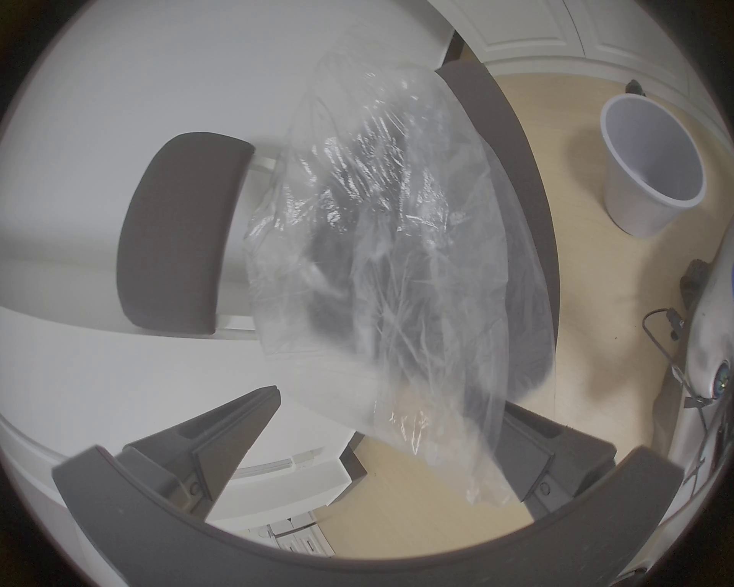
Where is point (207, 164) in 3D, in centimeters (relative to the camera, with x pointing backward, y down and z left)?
(-26.1, -23.8, 29.4)

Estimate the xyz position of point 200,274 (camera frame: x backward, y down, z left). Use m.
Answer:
(-0.263, -0.031, 0.270)

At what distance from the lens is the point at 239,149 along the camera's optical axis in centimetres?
29.6

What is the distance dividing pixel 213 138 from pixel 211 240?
0.22 meters

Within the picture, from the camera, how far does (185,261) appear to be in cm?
24.7

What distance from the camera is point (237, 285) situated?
1.645 feet

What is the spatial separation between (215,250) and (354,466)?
111.5cm

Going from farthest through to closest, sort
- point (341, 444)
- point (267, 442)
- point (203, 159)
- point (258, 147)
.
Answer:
point (341, 444), point (267, 442), point (258, 147), point (203, 159)

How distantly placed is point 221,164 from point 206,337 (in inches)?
12.63

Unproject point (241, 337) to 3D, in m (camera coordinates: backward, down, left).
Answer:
(-0.324, 0.081, 0.232)

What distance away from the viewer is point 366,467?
802mm

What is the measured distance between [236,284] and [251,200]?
0.24 m

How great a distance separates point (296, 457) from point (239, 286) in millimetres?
682

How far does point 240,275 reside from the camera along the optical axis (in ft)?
1.70

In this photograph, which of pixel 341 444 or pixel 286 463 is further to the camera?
pixel 341 444

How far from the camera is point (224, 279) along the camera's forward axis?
19.05 inches

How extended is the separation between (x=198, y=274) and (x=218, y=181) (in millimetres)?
175

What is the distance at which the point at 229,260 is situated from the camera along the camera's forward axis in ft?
1.59

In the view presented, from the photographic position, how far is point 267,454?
53.2 cm

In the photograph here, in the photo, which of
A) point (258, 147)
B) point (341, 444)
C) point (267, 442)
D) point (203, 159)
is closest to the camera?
point (203, 159)

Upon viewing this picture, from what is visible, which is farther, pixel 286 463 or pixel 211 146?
pixel 286 463

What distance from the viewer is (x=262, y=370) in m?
0.38

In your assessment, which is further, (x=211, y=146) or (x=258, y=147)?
(x=258, y=147)
